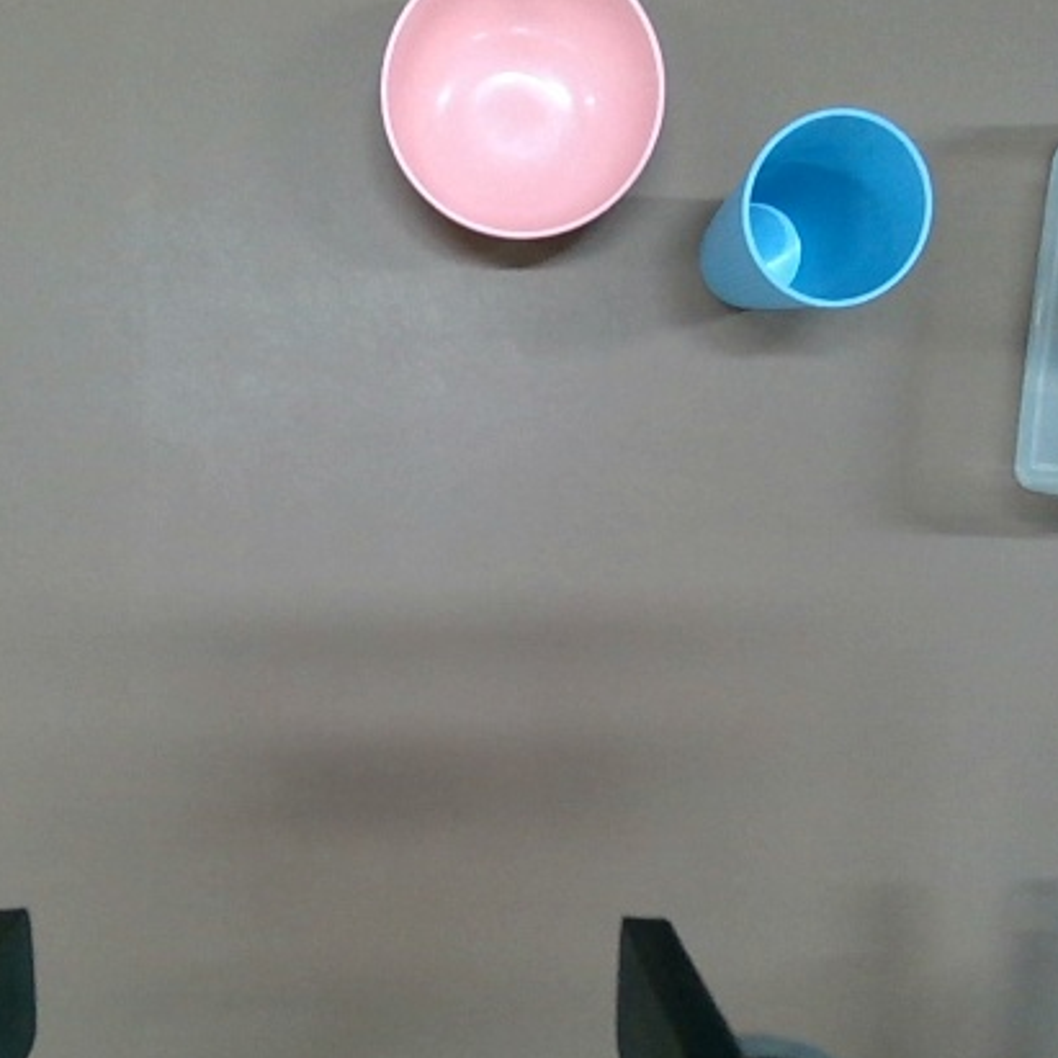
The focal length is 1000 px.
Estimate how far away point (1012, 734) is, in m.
0.563
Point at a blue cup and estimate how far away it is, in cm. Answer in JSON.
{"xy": [825, 222], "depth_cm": 50.0}
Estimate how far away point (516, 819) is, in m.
0.566
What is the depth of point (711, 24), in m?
0.515
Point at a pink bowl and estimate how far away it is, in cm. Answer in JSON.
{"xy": [523, 63], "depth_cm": 50.0}
